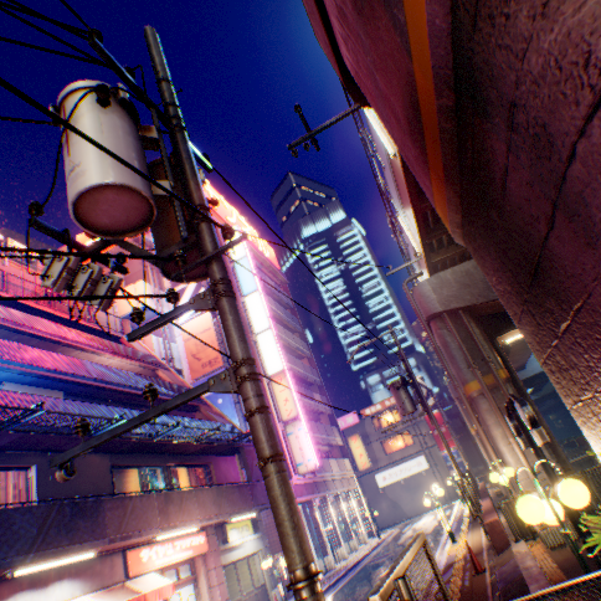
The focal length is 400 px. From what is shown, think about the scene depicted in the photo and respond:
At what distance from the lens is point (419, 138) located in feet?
11.4

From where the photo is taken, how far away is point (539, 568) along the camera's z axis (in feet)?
26.0

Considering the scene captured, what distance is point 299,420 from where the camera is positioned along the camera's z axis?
2603 centimetres

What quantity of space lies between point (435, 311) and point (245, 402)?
12.3 metres

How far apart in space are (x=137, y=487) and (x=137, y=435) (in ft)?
9.19

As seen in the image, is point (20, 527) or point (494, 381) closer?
point (20, 527)

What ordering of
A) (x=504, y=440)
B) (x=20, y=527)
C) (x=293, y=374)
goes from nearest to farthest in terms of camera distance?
(x=20, y=527)
(x=504, y=440)
(x=293, y=374)

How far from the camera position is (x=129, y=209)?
4406 mm

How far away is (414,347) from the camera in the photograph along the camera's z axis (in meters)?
76.0

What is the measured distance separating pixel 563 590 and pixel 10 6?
8.00 m

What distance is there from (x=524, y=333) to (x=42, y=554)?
11438 millimetres

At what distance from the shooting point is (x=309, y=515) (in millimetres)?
25396

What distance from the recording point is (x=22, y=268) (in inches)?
896

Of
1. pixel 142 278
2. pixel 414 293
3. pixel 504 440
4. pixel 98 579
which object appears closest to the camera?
pixel 98 579

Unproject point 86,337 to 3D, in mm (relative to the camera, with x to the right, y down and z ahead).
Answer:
(-10682, 1931, 20860)

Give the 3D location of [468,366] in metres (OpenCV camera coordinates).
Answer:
(6.08, 2.42, 13.75)

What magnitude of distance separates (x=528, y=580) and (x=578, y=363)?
7.91 meters

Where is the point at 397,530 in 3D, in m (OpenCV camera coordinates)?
(8.47, 19.97, 32.70)

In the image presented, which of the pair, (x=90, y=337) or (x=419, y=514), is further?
(x=419, y=514)

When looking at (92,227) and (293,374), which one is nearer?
(92,227)

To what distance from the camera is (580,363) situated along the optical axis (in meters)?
2.36

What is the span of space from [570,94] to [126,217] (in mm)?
4183

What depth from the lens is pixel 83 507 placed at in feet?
35.5
